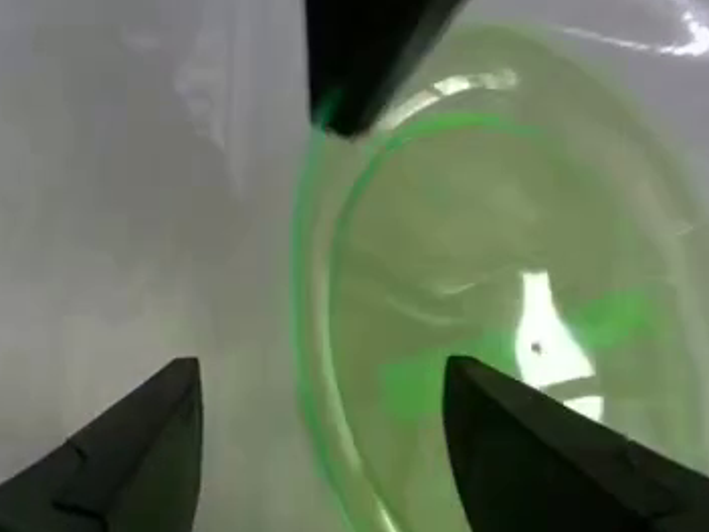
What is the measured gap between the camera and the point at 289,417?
174 mm

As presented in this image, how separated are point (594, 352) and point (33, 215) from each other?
18.3cm

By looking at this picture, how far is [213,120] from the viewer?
7.55 inches

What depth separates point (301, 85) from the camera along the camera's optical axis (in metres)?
0.211

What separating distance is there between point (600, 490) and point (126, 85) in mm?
162

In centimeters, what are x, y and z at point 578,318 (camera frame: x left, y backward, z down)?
(-7.4, -23.5, 1.8)

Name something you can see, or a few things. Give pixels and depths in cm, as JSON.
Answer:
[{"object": "small translucent lime-green plate", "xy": [518, 332], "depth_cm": 22.0}]

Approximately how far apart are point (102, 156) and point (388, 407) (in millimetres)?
106

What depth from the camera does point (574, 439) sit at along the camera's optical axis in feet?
0.262

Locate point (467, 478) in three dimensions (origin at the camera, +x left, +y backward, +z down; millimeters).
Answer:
(-16, -97, 31)

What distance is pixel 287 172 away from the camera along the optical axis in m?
0.198

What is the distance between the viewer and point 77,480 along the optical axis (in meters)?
0.062

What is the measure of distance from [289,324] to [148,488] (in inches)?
4.53

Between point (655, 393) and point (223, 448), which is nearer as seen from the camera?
point (223, 448)

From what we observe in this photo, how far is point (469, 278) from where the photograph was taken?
0.218m

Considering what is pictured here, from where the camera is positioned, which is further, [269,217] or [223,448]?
[269,217]

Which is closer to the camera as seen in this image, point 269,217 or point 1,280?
point 1,280

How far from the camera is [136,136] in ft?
0.586
